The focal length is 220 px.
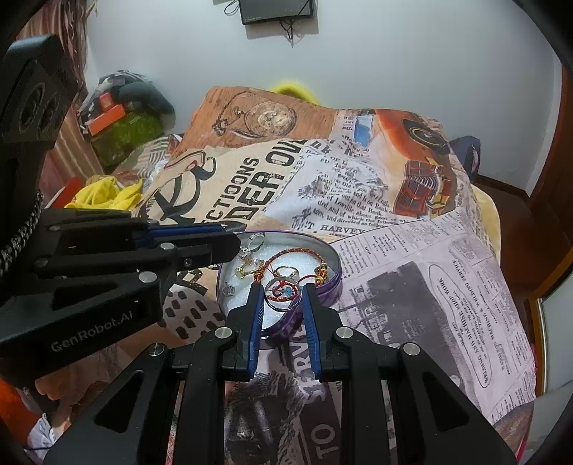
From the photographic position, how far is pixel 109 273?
0.214ft

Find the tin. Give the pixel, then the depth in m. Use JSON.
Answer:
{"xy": [331, 286], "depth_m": 0.156}

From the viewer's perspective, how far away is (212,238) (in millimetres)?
116

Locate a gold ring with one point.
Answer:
(287, 272)

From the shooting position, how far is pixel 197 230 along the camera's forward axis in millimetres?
124

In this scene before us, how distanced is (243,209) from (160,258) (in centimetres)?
18.0

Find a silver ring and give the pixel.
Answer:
(282,294)

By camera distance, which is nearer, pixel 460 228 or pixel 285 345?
pixel 285 345

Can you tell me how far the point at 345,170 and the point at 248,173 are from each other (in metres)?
0.133

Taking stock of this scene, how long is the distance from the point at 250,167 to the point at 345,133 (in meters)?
0.357

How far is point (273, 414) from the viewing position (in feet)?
0.370

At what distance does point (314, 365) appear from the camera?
7.1 centimetres

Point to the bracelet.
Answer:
(294, 252)

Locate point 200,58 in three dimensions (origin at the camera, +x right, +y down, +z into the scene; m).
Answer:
(-0.506, -1.150, 1.010)

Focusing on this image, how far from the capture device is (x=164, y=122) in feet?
4.665

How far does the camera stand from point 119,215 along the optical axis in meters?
0.114

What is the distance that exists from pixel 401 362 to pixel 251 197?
0.242 metres

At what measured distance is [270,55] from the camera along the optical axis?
96.3 cm

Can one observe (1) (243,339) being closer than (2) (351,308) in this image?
Yes

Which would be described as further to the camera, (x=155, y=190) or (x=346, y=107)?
(x=346, y=107)

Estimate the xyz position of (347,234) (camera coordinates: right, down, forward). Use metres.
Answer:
(0.071, -0.002, 0.222)
